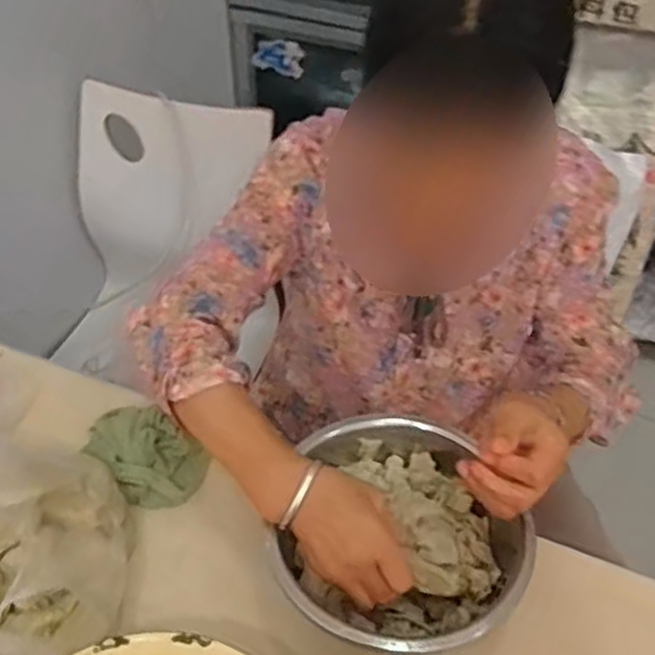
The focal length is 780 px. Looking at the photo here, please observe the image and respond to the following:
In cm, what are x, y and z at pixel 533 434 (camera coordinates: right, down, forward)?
(17.3, 9.2, 66.6)

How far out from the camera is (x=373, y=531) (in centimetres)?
63.2

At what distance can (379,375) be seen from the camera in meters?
0.981

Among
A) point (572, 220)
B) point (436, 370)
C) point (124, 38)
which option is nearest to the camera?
point (572, 220)

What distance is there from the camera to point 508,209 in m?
0.781

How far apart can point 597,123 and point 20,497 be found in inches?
47.66

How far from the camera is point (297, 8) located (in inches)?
65.22

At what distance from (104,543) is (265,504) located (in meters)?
0.164

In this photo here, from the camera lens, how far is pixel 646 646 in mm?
686

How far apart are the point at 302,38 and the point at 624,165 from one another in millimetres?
712

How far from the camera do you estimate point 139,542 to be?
76.1cm

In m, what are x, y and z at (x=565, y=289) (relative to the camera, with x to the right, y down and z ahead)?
(0.265, -0.040, 0.894)

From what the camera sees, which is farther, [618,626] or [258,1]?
[258,1]

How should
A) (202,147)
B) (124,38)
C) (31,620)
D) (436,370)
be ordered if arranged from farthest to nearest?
1. (124,38)
2. (202,147)
3. (436,370)
4. (31,620)

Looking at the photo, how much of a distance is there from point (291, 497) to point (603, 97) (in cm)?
109.9

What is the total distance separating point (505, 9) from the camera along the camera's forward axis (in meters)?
0.634

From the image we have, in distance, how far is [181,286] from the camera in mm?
769

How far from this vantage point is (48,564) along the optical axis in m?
0.671

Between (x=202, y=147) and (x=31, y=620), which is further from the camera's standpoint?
(x=202, y=147)

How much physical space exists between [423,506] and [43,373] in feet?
1.527

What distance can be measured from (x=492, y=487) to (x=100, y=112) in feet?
3.097

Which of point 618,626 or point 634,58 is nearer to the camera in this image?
point 618,626

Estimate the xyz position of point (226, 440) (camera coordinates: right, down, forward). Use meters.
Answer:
(-0.093, 0.104, 0.695)
